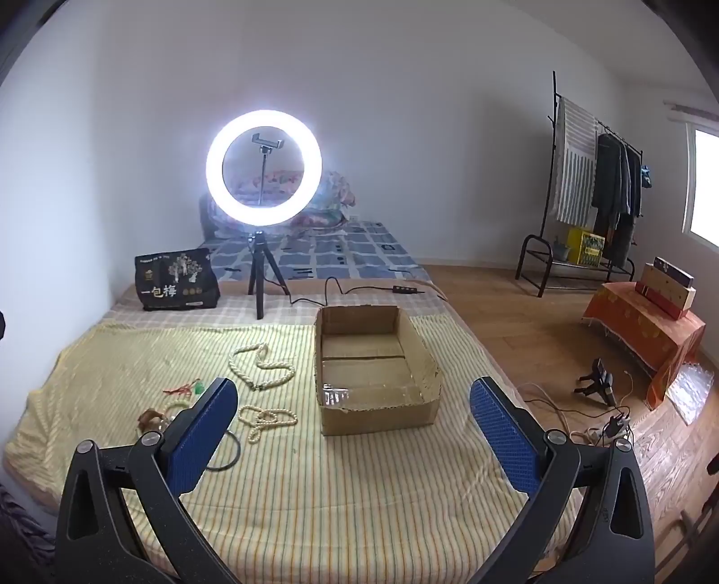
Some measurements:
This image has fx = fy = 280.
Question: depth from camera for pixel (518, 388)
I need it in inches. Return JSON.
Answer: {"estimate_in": 33.9}

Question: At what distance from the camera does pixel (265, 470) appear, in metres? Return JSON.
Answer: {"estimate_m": 0.287}

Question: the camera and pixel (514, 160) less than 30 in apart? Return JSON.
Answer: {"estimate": false}

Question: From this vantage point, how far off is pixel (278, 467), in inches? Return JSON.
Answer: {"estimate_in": 11.6}

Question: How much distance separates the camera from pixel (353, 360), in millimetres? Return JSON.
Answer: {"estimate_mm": 492}

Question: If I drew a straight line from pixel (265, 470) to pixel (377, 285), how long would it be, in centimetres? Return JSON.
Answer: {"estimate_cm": 61.4}

